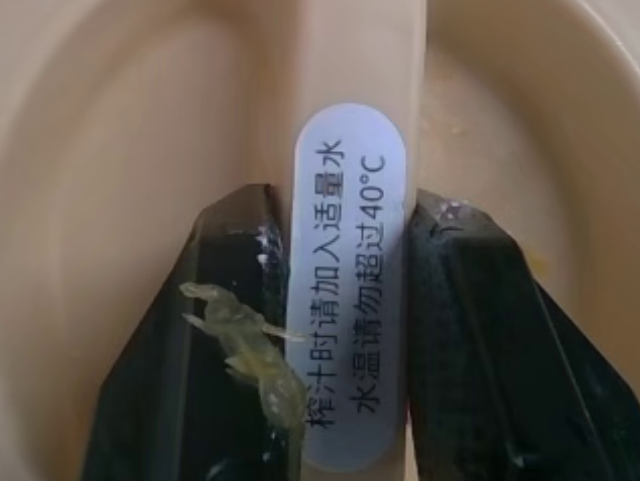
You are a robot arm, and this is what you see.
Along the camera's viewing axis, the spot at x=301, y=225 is 91 mm out.
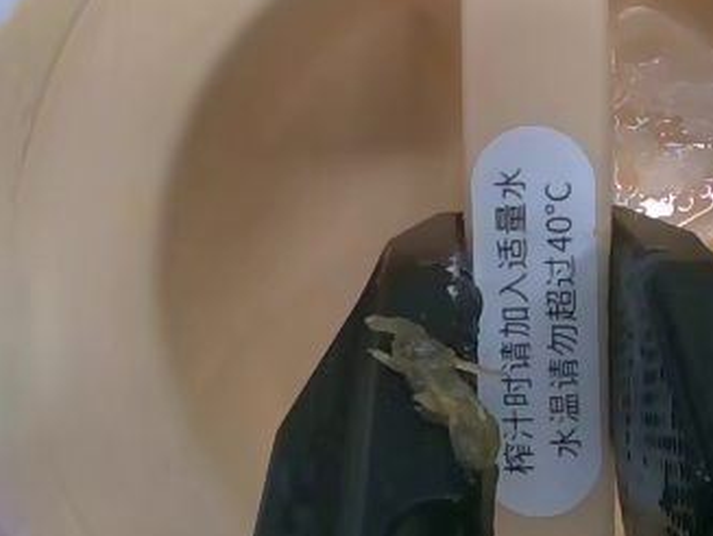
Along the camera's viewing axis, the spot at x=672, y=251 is 81 mm out.
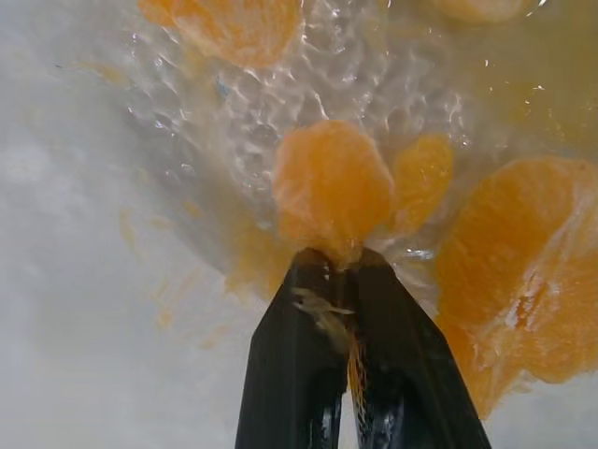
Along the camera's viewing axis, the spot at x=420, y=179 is 86 mm out.
